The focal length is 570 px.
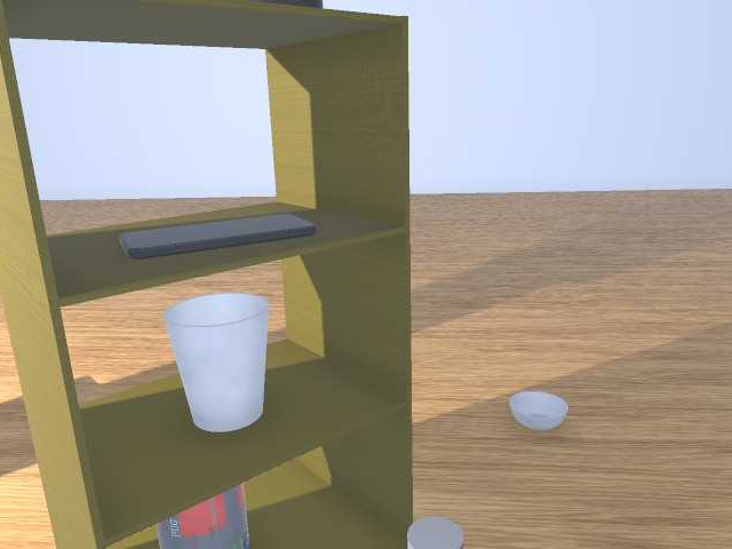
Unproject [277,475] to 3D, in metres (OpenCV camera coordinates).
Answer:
(-0.113, 0.256, 0.734)

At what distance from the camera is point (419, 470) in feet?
2.438

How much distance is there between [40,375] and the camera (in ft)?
1.385

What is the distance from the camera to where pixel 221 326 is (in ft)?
1.557

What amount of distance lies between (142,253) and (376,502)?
1.271 feet

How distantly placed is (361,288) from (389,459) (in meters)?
0.183

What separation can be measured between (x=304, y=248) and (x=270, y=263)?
1.346 metres

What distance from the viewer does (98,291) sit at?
35.4 cm

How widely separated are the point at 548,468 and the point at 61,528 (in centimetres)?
55.5

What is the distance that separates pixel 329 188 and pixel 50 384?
0.310m

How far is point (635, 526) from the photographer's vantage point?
633mm

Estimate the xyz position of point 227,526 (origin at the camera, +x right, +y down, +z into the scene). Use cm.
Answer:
(-13.7, 24.8, 56.7)

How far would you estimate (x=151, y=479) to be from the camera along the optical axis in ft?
1.480

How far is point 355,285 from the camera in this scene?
0.588 m

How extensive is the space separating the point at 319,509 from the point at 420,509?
117 mm

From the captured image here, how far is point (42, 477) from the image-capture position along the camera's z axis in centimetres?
54.9

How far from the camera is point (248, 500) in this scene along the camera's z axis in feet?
2.260

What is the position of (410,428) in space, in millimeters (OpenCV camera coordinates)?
(44, 153, 570)
